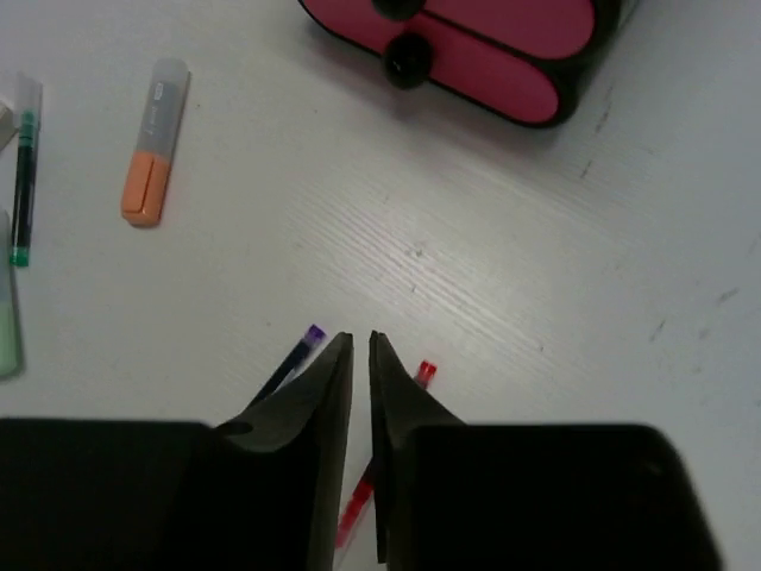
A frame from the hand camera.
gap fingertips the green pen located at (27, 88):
36.1cm
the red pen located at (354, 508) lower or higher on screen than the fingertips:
lower
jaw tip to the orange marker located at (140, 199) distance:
22.1cm
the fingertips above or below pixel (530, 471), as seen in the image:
above
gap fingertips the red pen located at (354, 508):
15.0cm
